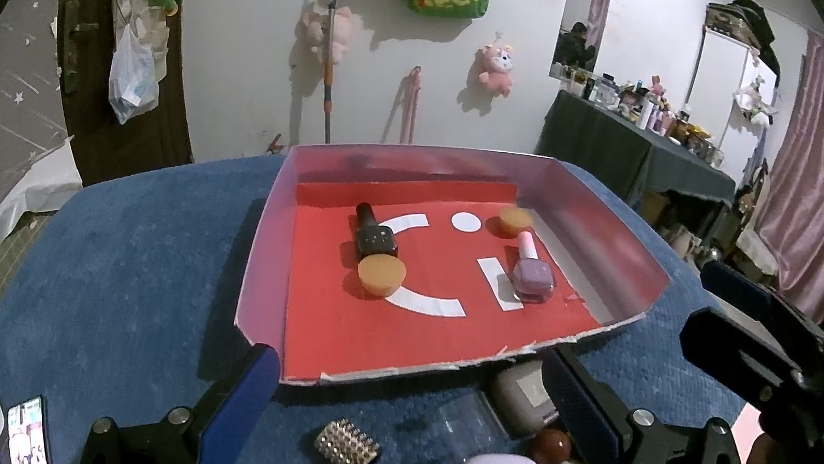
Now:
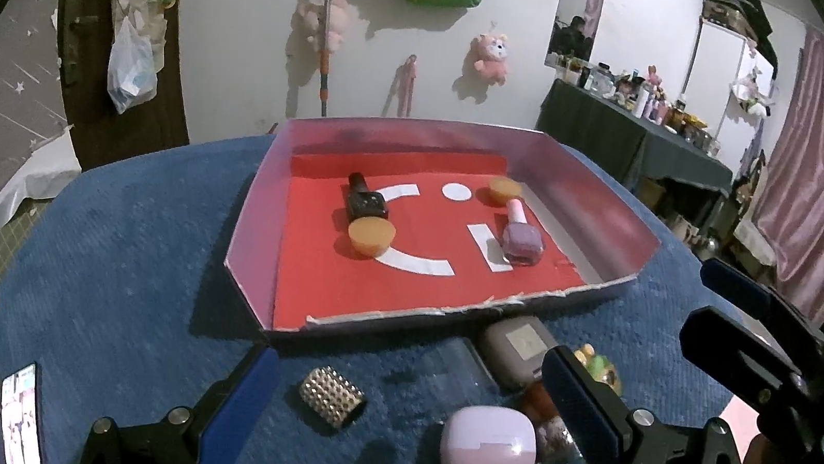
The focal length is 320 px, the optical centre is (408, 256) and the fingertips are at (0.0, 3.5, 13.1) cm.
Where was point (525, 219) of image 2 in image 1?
[536, 253]
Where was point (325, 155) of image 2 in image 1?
[331, 183]
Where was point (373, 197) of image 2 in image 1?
[382, 231]
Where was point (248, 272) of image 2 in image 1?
[257, 316]
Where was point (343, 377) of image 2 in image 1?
[357, 429]
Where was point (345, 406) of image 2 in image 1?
[361, 460]
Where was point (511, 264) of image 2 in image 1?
[522, 301]
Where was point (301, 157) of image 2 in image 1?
[307, 185]
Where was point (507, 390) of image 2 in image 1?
[517, 435]
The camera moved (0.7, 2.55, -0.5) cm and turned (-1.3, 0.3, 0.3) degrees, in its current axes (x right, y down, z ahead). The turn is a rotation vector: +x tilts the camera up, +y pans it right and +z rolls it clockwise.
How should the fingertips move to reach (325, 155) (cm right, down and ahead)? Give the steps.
Match in image 1: (331, 183)
Lens distortion: too large to triangulate
Depth ≈ 31.8 cm
Right of the camera ≈ -8.8 cm
Down from the camera ≈ -10.7 cm
Offset = (right, down, depth) − fingertips = (-8.8, -10.7, 31.8) − (0.0, 3.5, 13.1) = (-8.8, -14.2, 18.7) cm
Between the fingers? no
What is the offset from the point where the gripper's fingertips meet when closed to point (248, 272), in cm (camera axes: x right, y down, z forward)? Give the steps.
Match in image 1: (257, 316)
Lens distortion: too large to triangulate
Depth ≈ 16.8 cm
Right of the camera ≈ -9.2 cm
Down from the camera ≈ 0.9 cm
Offset = (right, down, depth) − fingertips = (-9.2, 0.9, 16.8) − (0.0, 3.5, 13.1) = (-9.2, -2.6, 3.7) cm
Between the fingers? no
